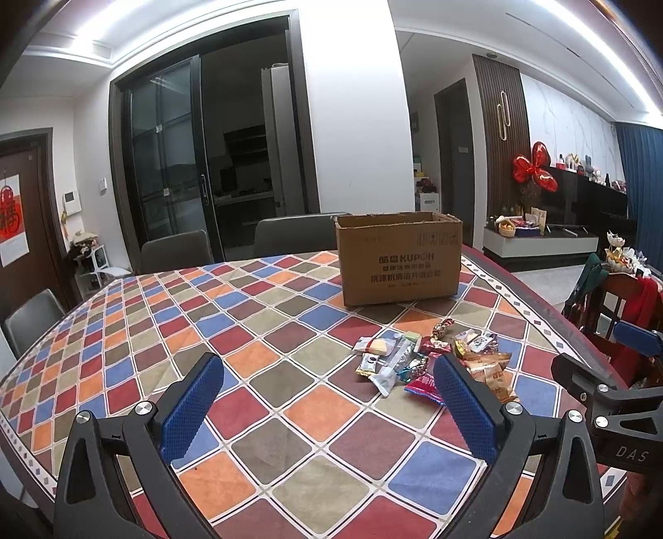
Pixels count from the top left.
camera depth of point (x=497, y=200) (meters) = 2.12
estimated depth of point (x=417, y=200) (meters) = 3.51
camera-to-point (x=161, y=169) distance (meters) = 1.42
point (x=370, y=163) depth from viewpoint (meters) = 1.38
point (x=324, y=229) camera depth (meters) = 0.87
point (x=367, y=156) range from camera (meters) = 1.36
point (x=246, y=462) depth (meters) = 0.21
